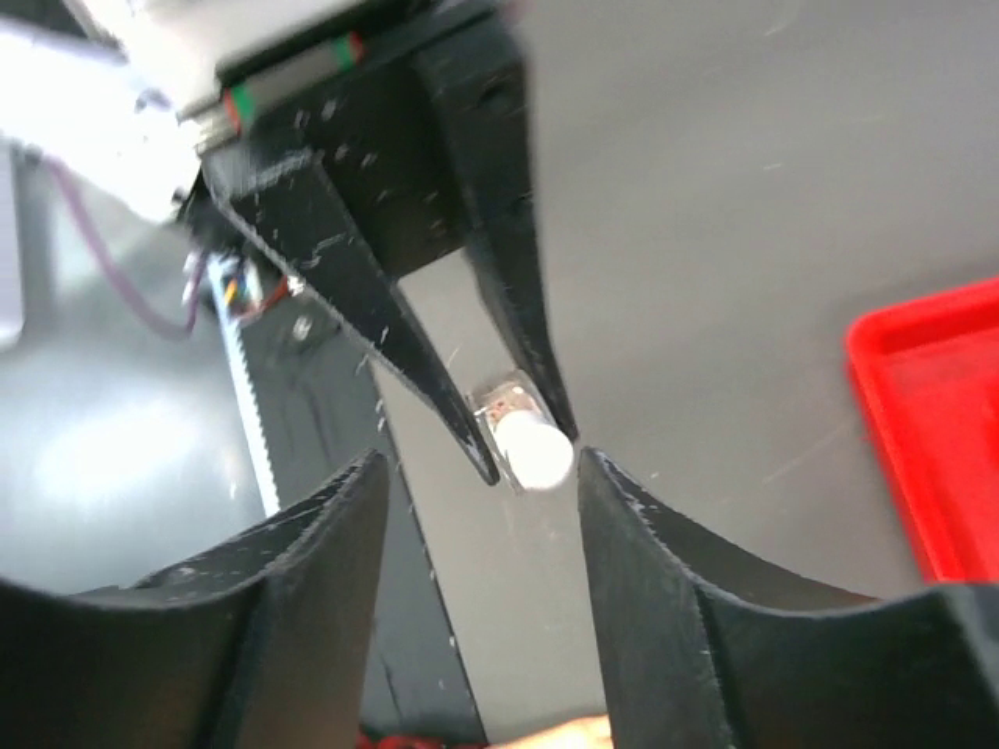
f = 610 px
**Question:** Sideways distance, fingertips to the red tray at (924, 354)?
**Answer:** 315 millimeters right.

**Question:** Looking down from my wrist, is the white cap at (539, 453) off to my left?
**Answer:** No.

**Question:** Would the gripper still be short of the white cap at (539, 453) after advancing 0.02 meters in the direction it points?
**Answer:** No.

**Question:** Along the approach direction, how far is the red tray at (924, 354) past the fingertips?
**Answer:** 216 millimeters.

